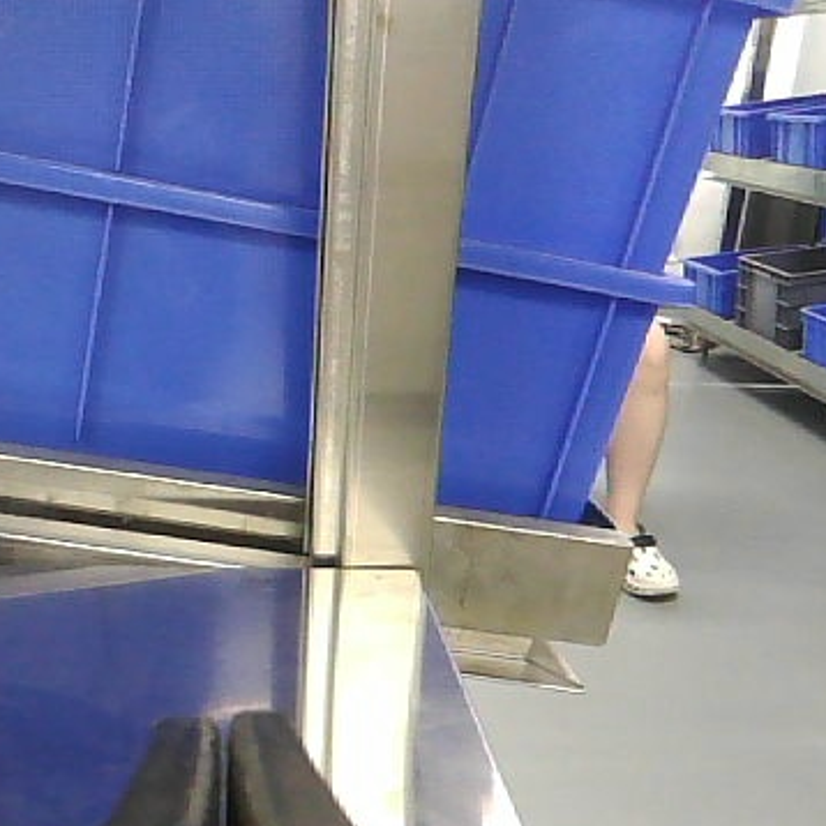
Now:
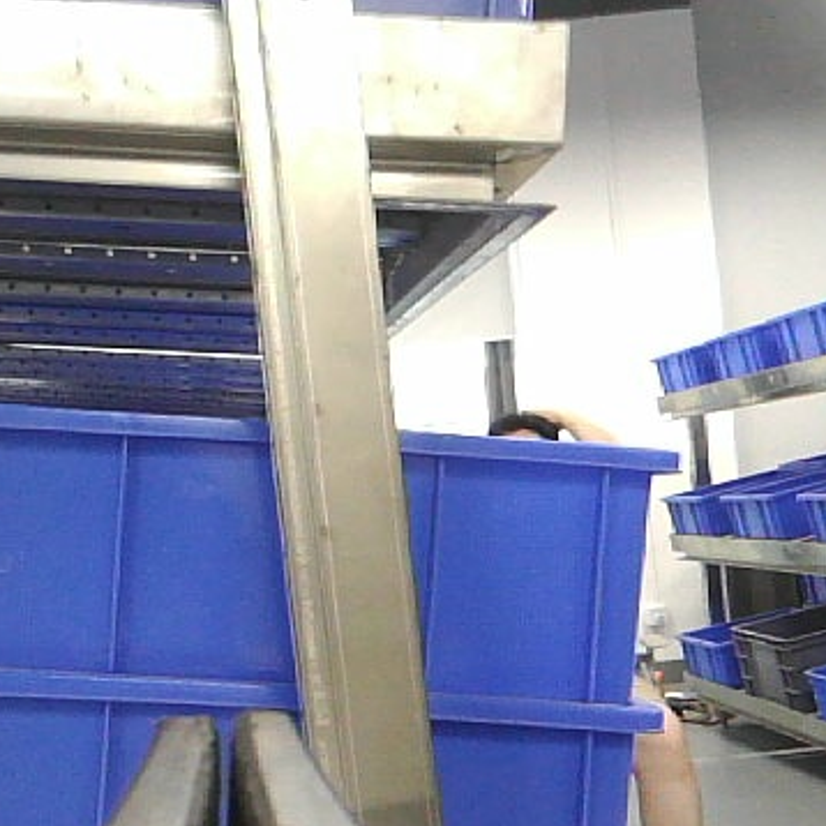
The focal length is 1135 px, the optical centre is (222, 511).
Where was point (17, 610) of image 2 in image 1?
[18, 83]
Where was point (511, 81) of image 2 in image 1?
out of view
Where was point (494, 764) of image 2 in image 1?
[508, 322]
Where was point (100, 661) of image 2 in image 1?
[106, 156]
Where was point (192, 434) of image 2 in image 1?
out of view
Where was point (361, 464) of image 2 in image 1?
out of view
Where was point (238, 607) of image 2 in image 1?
[265, 114]
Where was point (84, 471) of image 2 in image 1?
out of view
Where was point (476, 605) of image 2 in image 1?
[526, 145]
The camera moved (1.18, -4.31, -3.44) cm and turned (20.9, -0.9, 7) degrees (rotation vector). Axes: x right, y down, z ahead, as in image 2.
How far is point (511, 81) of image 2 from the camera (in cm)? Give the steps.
Match in image 1: out of view, so can't triangulate
Depth ~ 72.4 cm
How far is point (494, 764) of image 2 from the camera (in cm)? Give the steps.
Match in image 1: (508, 322)
Lens distortion: small
With the camera's turn undone = (508, 322) rotated by (-20.9, 0.9, -7) degrees = (528, 705)
Disparity in y = 705 - 764 = -59 px
Pixels from centre = 705 - 511 = 194 px
Depth = (focal length * move down - pixels from centre * move ahead) / disparity = (1135 * (-4.31) - 194 * (-3.44)) / (-59) = (-4891.85 - (-667.36)) / (-59) = -4224.49 / (-59) = 71.6 cm
